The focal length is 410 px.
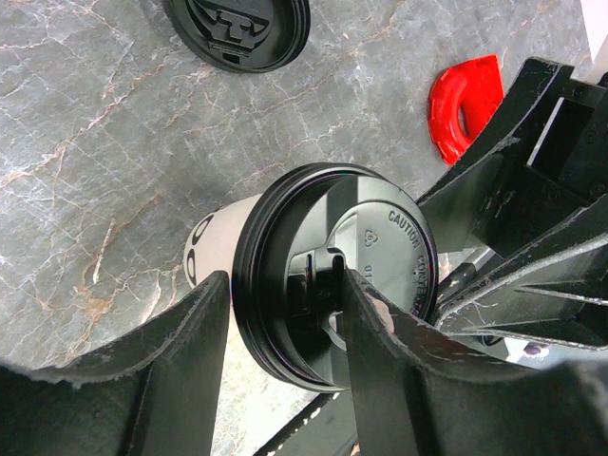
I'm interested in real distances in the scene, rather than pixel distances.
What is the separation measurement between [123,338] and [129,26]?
192 millimetres

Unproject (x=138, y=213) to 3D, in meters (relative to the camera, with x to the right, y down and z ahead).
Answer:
(-0.090, -0.008, 0.219)

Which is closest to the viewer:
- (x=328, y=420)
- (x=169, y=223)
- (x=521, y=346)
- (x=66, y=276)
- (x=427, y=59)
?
(x=66, y=276)

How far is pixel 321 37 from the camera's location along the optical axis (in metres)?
0.29

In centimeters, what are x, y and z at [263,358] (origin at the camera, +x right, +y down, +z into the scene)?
(-1.4, 4.5, 14.2)

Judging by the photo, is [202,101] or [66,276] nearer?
[66,276]

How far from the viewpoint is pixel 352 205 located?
14.7 cm

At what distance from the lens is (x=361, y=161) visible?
31.0cm

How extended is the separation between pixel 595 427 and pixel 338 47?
0.991 feet

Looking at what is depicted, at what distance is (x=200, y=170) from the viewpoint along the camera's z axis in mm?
239

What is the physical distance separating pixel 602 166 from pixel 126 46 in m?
0.24

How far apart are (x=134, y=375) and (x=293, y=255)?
78 millimetres

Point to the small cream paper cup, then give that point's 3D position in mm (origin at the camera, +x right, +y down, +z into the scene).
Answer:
[218,252], at (-36, 10, 172)

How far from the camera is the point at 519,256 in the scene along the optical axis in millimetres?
161

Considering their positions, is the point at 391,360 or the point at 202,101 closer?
the point at 391,360

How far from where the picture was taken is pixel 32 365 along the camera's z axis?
19.2cm

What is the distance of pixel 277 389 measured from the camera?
0.887 feet

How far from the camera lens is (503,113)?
0.662 feet
